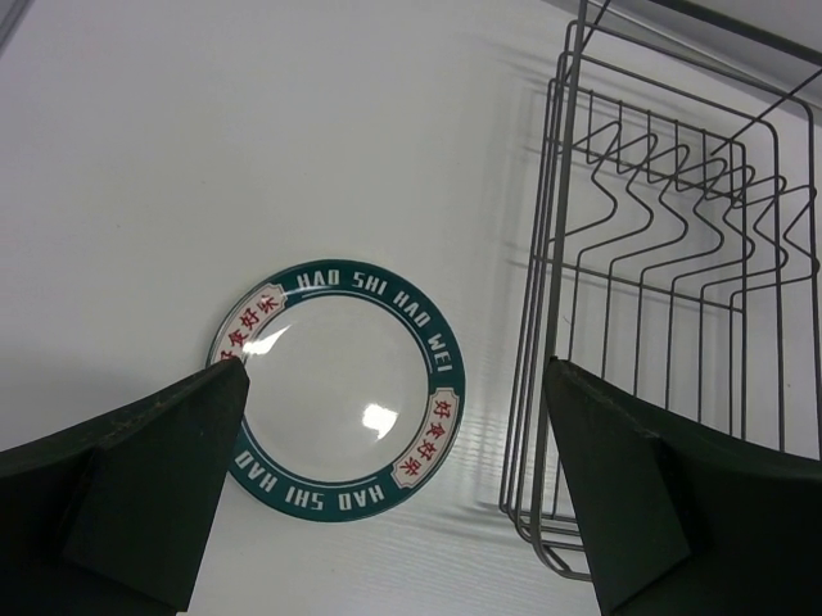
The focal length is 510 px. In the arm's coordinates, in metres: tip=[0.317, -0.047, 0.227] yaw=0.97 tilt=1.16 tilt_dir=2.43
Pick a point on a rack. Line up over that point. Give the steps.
Rack: at (672, 281)
Where the gripper would land: (324, 418)
Offset right in the picture: about 0.302 m
Offset up in the picture: about 0.122 m
Picture right, in the arm's axes = (cos(yaw), sin(yaw)) = (cos(0.97), sin(0.97)) = (0.565, 0.825)
Picture up, in the arm's axes = (-sin(yaw), cos(yaw)) = (-0.825, 0.565)
Move = offset right * picture right + offset up * picture up = 0.302 * (0.565, 0.825) + 0.122 * (-0.825, 0.565) = (0.070, 0.318) m
Goal = tip + move = (0.317, -0.047) + (0.070, 0.318) = (0.387, 0.271) m
Length of the move = sqrt(0.070^2 + 0.318^2) = 0.326 m
Lined up to begin with (within 0.02 m)? 0.326 >= 0.02, so no
